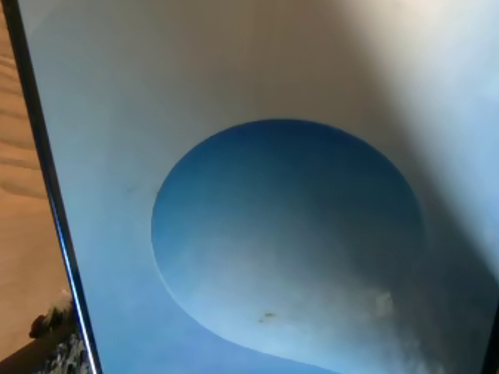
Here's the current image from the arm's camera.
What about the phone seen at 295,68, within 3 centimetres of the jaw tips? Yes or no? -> No
